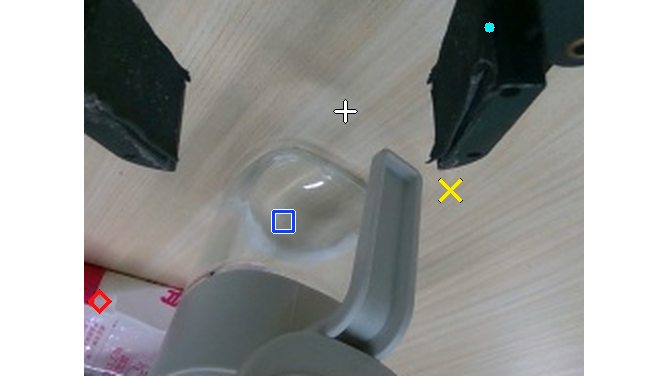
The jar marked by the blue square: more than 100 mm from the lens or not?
yes
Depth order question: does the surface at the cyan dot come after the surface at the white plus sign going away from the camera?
no
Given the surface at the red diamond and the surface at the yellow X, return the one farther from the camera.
surface at the red diamond
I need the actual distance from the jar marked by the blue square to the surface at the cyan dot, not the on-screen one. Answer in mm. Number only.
191
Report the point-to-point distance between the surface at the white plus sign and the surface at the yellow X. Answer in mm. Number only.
66
